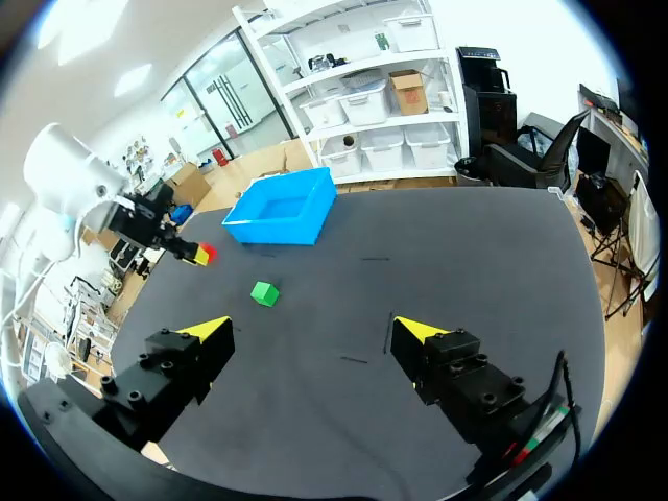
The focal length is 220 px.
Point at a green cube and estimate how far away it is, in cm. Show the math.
Pixel: (266, 295)
Edge pixels: (254, 288), (278, 300)
Size in pixels = √((278 − 254)² + (300 − 288)²) = 27 px
True size ≈ 4.5 cm
Distance = focal length × true size ÷ size in pixels = 220 × 4.5 ÷ 27 = 36.7 cm
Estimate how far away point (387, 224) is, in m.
0.38
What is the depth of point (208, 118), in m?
3.27
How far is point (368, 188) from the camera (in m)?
1.62
